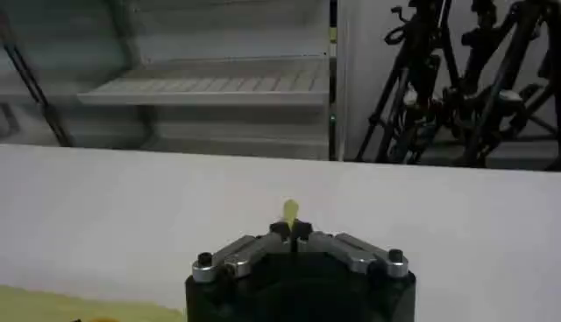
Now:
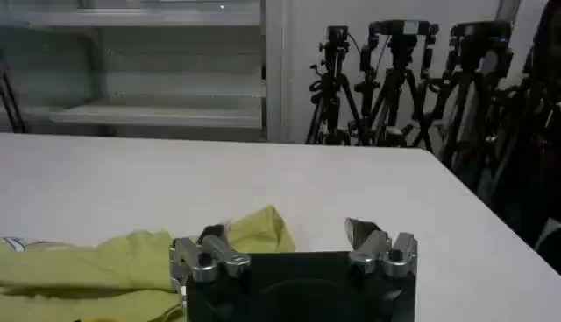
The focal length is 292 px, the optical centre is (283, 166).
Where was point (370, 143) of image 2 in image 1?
[472, 116]
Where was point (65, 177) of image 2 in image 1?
[50, 250]
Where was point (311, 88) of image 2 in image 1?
[388, 40]
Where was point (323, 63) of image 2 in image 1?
[412, 4]
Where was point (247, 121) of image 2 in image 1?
[310, 96]
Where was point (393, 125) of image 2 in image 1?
[509, 88]
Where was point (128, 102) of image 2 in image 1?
[162, 72]
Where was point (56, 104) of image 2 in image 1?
[84, 80]
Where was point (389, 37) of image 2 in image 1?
out of view
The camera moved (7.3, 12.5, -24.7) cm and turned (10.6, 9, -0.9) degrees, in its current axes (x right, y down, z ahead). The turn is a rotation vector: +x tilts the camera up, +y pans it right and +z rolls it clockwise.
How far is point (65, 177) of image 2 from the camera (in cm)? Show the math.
In image 1: (50, 250)
Lens distortion: small
Without the rotation = (50, 250) rotated by (-10.6, -9, 0.9) degrees = (-64, 328)
Shift in y = 328 - 177 = 151 px
Pixels from centre = 328 - 166 = 162 px
Depth = (focal length * move down - pixels from centre * move ahead) / shift = (292 * 12.5 - 162 * (-24.7)) / 151 = (3650 - (-4001.4)) / 151 = 7651.4 / 151 = 50.7 cm
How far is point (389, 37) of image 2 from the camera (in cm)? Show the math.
In image 1: out of view, so can't triangulate
Estimated depth ~ 113.4 cm
